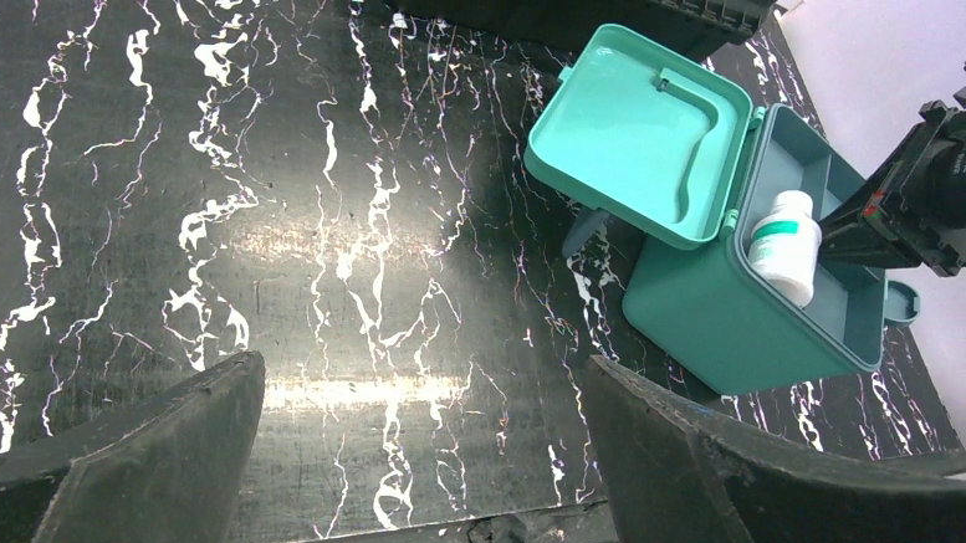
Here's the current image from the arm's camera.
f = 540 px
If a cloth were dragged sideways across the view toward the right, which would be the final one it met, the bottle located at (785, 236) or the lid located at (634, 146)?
The bottle.
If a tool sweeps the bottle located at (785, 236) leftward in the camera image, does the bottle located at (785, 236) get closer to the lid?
Yes.
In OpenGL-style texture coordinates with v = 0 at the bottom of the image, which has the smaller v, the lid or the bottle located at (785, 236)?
The bottle.
